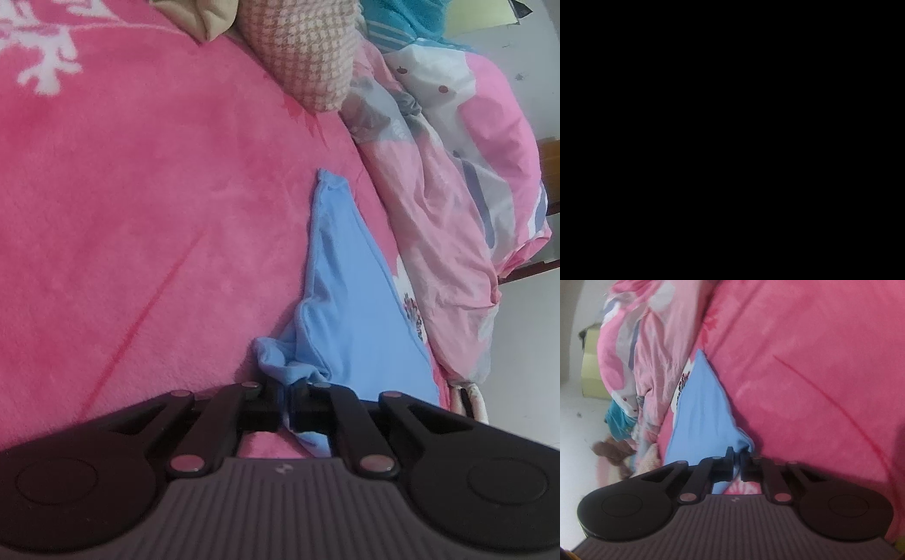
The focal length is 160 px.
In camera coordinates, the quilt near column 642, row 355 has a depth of 0.515 m.
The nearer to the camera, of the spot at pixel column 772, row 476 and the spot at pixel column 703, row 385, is the spot at pixel column 772, row 476.
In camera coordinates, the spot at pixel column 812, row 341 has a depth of 0.113 m.
